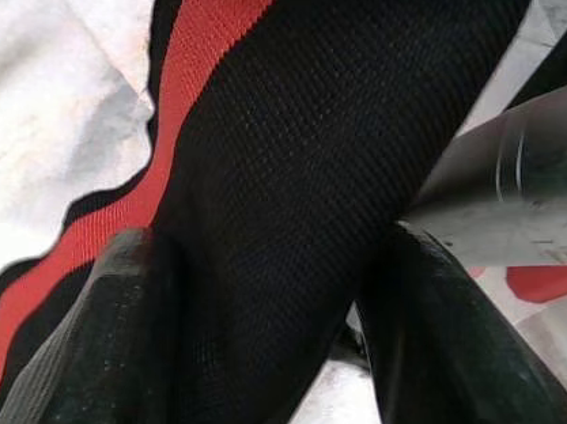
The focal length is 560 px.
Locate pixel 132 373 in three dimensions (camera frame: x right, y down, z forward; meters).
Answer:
(-0.018, 0.020, 0.065)

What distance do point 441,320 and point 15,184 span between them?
2.875 feet

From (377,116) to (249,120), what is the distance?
0.73 inches

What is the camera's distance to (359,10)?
0.068 metres

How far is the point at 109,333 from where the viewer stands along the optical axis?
69 mm

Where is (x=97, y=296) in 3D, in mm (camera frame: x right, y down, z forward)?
(-27, 12, 76)

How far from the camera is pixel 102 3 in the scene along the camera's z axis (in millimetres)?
983

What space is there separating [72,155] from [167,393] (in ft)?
2.823

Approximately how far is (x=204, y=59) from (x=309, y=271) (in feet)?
0.120

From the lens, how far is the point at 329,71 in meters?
0.070

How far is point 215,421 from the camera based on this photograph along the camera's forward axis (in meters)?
0.084

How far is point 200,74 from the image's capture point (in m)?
0.086

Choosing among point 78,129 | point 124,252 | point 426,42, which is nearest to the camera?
point 426,42

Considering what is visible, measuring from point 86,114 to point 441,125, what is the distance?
90.8 cm

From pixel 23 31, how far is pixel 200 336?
1.014 m

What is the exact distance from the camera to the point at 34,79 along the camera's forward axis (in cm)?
90.0

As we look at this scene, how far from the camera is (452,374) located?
0.066m

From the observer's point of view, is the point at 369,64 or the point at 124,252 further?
the point at 124,252

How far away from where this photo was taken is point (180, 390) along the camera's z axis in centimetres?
8.4

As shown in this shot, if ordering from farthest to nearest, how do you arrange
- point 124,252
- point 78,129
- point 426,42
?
point 78,129 > point 124,252 > point 426,42

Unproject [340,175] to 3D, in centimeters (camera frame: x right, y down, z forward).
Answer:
(0.7, -0.4, 7.1)

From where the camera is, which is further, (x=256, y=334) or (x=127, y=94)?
(x=127, y=94)

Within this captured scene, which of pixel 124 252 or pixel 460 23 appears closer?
pixel 460 23
